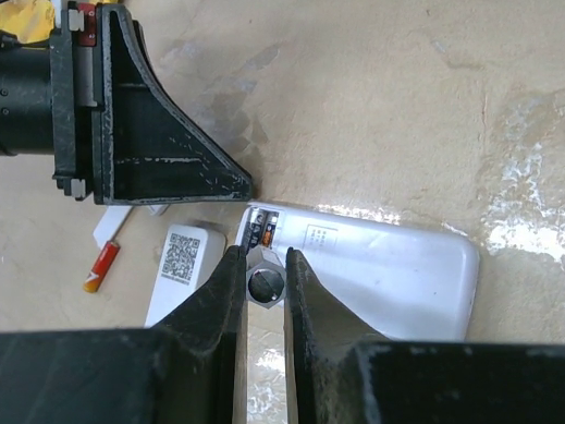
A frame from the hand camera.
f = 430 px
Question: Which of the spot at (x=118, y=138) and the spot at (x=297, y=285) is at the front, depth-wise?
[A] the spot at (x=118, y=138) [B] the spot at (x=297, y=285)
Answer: [B] the spot at (x=297, y=285)

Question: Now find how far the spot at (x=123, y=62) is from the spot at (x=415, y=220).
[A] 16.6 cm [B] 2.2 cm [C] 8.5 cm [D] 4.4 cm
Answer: [A] 16.6 cm

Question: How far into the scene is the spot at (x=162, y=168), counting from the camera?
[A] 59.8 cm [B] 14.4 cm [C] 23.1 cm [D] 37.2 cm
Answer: [C] 23.1 cm

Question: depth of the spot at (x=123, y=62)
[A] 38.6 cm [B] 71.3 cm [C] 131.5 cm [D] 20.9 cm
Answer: [D] 20.9 cm

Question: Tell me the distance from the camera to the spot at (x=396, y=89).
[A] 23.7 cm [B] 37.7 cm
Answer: [A] 23.7 cm

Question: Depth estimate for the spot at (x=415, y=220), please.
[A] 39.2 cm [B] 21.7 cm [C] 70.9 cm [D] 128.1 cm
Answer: [B] 21.7 cm

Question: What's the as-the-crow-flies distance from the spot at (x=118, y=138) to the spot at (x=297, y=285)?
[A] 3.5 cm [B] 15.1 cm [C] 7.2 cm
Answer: [B] 15.1 cm

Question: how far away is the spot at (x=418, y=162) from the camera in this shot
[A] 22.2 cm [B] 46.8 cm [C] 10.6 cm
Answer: [A] 22.2 cm

